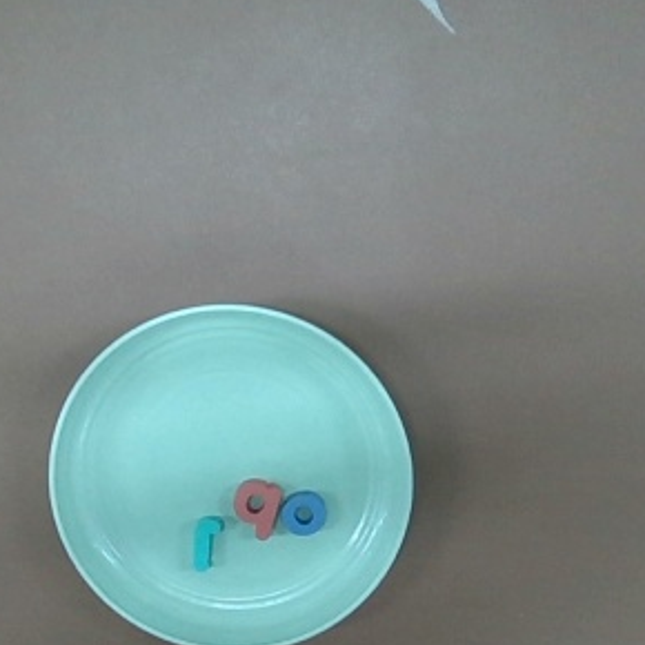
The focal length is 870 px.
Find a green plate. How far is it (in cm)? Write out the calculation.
Location: (205, 399)
Opposite edges: (50, 478), (412, 478)
Apparent size = 412 - 50 = 362 px
True size: about 19.7 cm
Distance = focal length * true size / apparent size = 870 * 19.7 / 362 = 47.3 cm
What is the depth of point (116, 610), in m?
0.487
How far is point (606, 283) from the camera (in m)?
0.460
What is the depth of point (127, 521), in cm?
49.2
